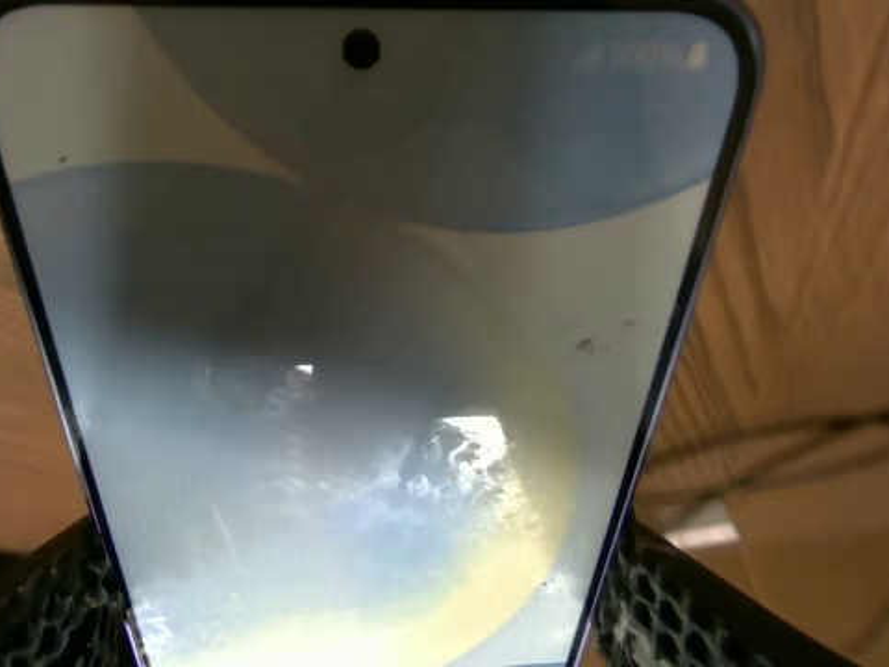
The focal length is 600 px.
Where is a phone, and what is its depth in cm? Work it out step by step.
Location: (358, 210)
Edge pixels: (36, 333), (682, 333)
Size in pixels = 682 - 36 = 646 px
Actual size ~ 7.6 cm
Depth = focal length * actual size / size in pixels = 600 * 7.6 / 646 = 7.1 cm
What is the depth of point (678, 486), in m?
0.444
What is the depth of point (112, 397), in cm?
7.5
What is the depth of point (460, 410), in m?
0.076
